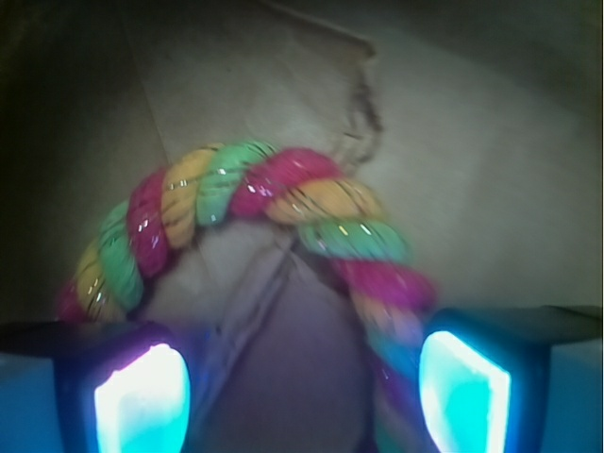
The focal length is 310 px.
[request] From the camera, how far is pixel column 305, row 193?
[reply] 2.6 inches from the camera.
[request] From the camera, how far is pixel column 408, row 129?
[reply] 3.2 inches from the camera.
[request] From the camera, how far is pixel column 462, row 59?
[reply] 3.3 inches from the camera.
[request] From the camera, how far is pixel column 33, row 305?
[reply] 3.1 inches from the camera.
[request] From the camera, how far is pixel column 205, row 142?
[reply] 3.3 inches from the camera.
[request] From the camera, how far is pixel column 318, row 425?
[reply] 3.1 inches from the camera.
